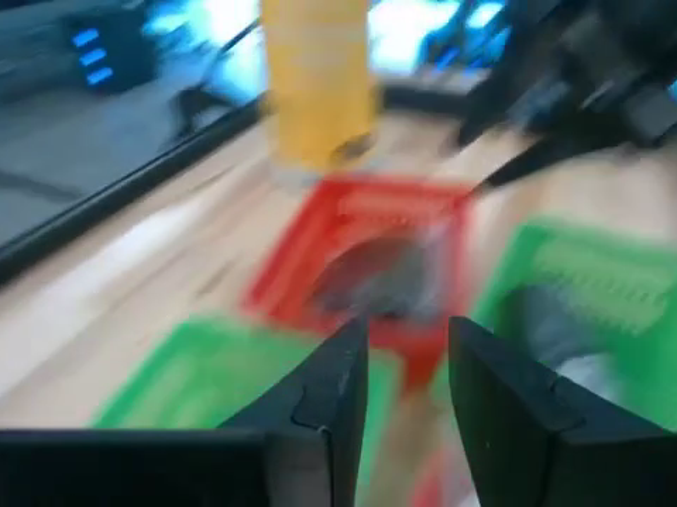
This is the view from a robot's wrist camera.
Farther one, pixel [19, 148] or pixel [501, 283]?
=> That's pixel [19, 148].
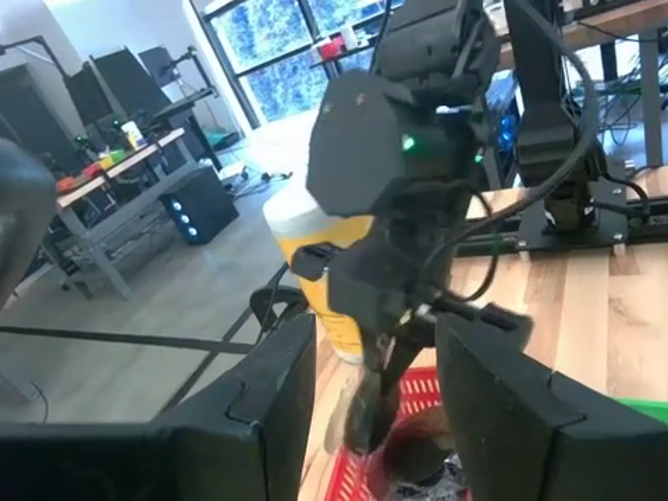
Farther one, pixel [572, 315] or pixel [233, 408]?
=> That's pixel [572, 315].
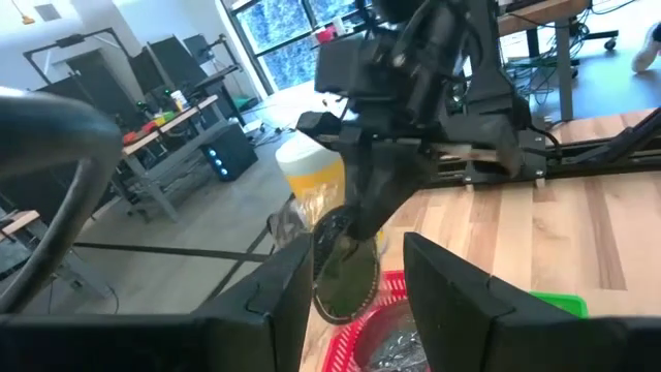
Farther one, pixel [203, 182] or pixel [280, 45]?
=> That's pixel [280, 45].
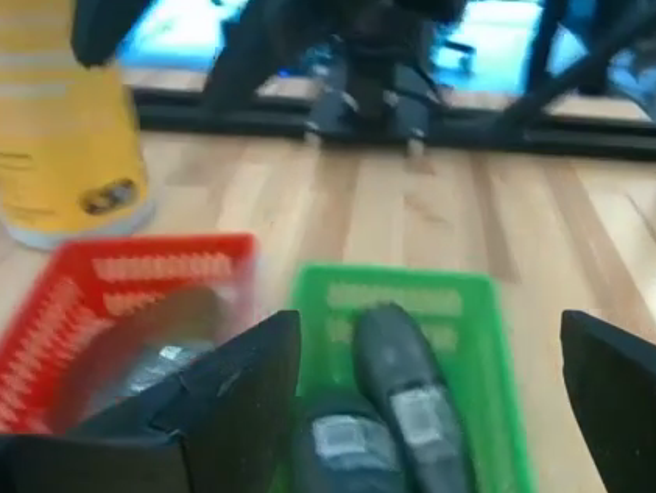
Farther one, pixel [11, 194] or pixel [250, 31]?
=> That's pixel [11, 194].
